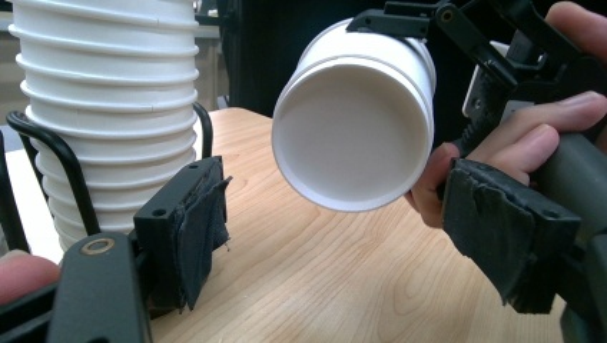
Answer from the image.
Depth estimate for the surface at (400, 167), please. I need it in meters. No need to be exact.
0.12 m
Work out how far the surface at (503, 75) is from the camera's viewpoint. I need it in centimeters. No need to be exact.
14 cm
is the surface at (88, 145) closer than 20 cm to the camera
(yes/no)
Yes
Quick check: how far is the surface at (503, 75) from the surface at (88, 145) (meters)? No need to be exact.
0.20 m
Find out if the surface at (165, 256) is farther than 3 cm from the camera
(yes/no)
Yes
